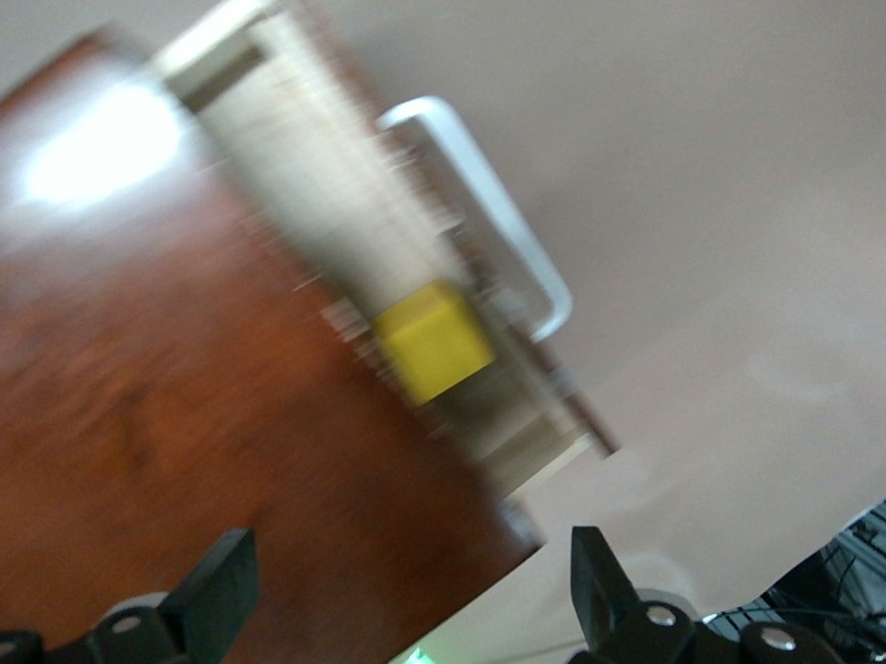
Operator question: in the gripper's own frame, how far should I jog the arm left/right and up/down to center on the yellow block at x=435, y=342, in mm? right 3 millimetres; up 46 millimetres
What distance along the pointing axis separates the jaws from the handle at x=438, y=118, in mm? 145 millimetres
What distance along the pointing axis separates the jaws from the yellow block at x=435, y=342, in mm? 157 millimetres
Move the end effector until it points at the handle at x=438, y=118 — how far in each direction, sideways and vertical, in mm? right 5 millimetres; up 171 millimetres
